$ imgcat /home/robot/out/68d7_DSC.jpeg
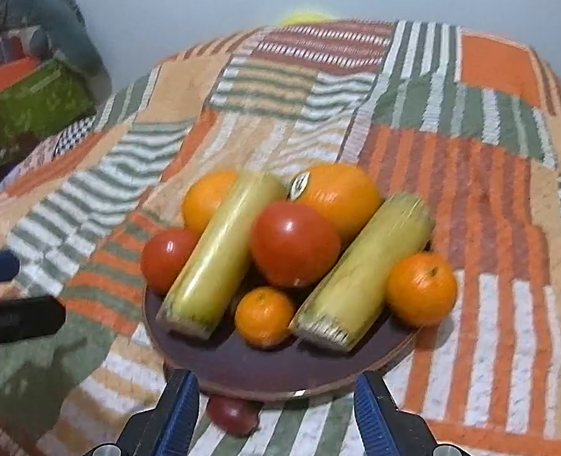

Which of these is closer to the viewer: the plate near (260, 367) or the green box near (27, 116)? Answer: plate
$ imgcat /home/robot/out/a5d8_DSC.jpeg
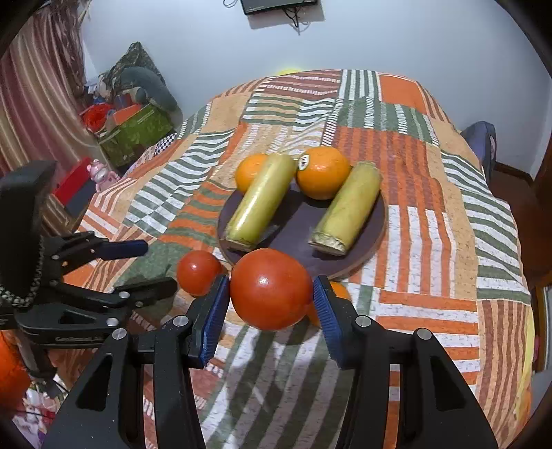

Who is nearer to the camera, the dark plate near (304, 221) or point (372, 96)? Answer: dark plate near (304, 221)
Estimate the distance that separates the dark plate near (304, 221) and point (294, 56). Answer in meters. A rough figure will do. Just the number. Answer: 1.17
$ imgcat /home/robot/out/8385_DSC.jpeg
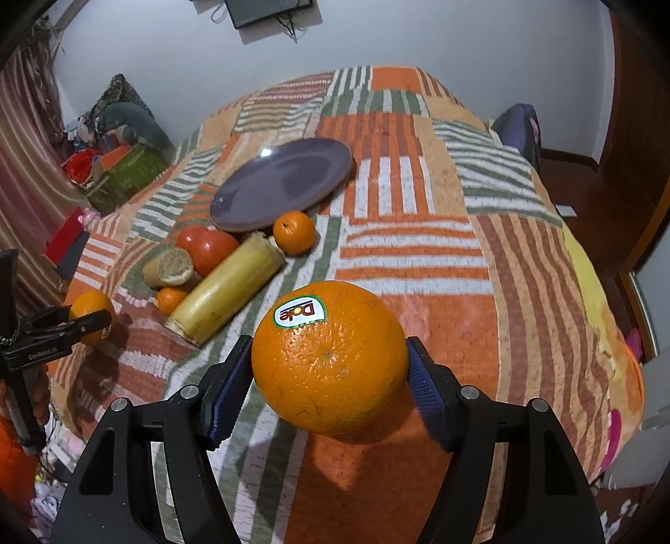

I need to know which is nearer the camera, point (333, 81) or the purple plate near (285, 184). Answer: purple plate near (285, 184)
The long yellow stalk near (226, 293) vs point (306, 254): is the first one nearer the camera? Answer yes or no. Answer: yes
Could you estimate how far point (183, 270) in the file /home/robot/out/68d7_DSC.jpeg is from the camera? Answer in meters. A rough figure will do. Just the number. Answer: 0.22
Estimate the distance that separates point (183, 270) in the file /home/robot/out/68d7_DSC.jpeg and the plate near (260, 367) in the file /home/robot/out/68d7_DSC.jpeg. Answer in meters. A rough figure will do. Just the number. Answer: 0.07
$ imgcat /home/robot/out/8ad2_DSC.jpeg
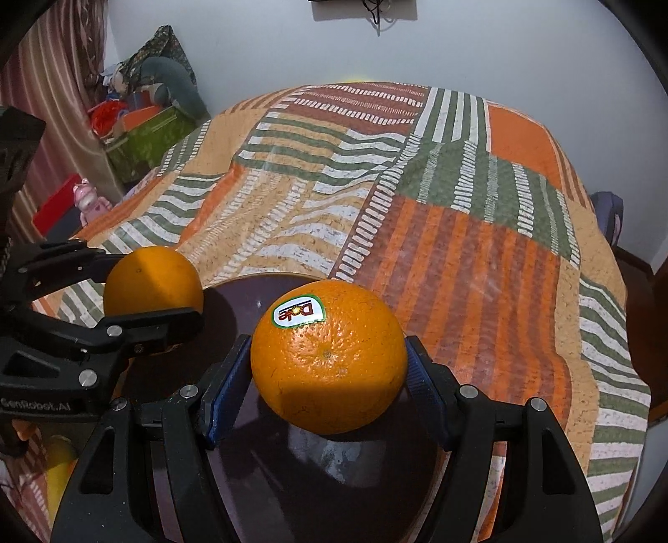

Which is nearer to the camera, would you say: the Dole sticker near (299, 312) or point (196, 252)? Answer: Dole sticker near (299, 312)
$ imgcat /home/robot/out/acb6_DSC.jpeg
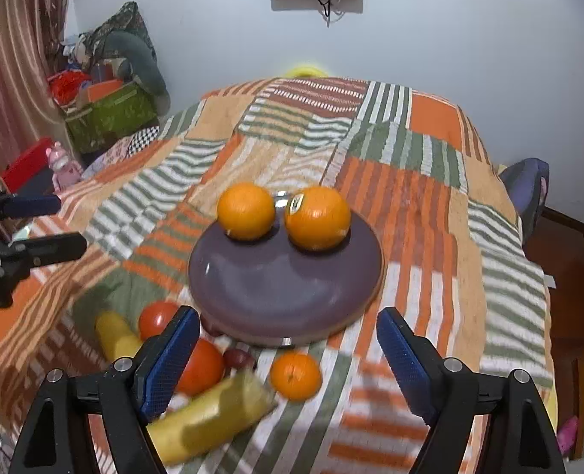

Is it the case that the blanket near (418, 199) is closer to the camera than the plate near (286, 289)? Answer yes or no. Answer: no
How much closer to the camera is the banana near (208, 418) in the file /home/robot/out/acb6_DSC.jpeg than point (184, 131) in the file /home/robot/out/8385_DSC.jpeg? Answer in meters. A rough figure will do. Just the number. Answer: 1.12
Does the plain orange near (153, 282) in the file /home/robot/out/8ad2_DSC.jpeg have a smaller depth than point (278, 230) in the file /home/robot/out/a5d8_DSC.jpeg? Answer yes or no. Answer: yes
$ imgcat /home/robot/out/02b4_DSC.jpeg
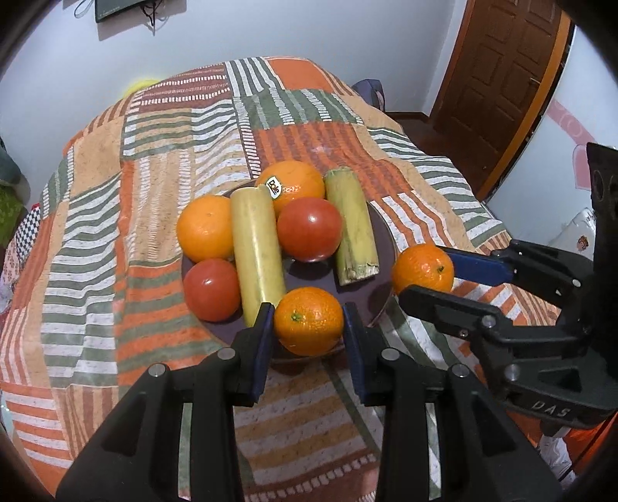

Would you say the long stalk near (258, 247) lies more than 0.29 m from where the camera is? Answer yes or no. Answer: no
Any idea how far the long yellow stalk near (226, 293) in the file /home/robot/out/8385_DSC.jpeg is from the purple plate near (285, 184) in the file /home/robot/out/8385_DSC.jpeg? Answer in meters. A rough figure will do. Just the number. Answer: 0.18
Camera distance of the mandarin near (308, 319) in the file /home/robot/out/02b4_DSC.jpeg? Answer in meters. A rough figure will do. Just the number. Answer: 0.10
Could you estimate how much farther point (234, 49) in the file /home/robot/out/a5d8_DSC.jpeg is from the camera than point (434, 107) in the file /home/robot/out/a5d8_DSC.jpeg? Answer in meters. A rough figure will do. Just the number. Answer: 0.59
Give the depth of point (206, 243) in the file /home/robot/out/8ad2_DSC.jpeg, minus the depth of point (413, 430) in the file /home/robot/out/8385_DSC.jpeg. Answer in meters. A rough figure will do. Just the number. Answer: 0.10
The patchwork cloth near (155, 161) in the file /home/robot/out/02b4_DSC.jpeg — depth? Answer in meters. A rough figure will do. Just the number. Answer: 0.27
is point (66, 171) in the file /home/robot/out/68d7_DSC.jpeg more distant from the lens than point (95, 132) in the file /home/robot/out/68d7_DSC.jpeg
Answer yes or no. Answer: no
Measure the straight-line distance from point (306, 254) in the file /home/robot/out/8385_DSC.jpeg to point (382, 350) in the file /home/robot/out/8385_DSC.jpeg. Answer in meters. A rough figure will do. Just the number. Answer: 0.15
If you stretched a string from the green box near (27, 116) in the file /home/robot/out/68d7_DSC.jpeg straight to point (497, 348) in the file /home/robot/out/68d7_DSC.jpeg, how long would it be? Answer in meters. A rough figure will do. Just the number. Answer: 1.57
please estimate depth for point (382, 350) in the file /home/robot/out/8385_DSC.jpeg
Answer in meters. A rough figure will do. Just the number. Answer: 0.09
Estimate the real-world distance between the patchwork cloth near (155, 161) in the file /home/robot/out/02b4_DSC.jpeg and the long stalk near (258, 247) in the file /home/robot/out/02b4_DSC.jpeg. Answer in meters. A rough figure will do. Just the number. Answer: 0.25
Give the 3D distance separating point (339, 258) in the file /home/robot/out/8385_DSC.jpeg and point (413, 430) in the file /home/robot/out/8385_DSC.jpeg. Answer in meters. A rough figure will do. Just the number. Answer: 0.14
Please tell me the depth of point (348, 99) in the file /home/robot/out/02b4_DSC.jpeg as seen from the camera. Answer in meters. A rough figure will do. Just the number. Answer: 0.42
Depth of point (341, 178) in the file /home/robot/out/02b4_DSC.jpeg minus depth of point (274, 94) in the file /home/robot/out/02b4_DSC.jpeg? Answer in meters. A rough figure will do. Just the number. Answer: -0.15
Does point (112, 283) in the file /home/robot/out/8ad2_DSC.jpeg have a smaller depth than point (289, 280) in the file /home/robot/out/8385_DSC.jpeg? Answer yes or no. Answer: yes
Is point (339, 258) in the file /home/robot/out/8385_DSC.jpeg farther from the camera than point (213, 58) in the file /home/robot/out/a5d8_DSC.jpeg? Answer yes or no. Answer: no
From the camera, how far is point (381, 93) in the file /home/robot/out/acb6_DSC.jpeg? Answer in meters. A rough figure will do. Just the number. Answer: 0.50
